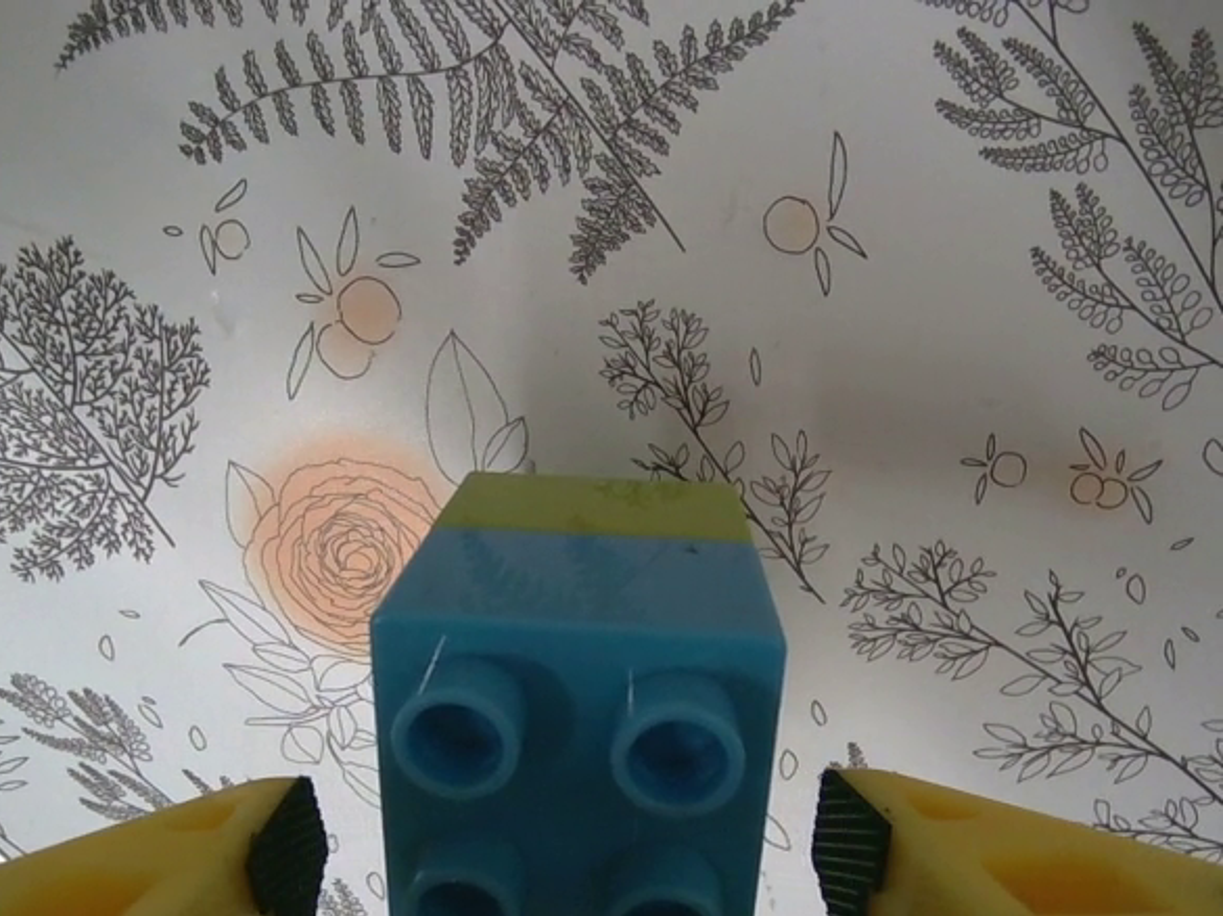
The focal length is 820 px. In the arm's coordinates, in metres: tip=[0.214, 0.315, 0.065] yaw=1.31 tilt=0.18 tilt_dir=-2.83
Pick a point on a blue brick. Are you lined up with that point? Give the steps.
Blue brick: at (584, 774)
Going straight down, the gripper lands at: (570, 812)
Offset right in the picture ≈ 0.003 m
Offset up in the picture ≈ 0.023 m
Picture right, in the arm's axes = (cos(yaw), sin(yaw)) = (cos(1.31), sin(1.31)) = (0.258, 0.966)
Picture up, in the arm's axes = (-sin(yaw), cos(yaw)) = (-0.966, 0.258)
Move = offset right * picture right + offset up * picture up = 0.003 * (0.258, 0.966) + 0.023 * (-0.966, 0.258) = (-0.021, 0.009) m
New position = tip + move = (0.214, 0.315) + (-0.021, 0.009) = (0.193, 0.324) m
Distance to move = sqrt((-0.021)^2 + 0.009^2) = 0.023 m
Lined up (within 0.02 m)? 0.023 >= 0.02, so no
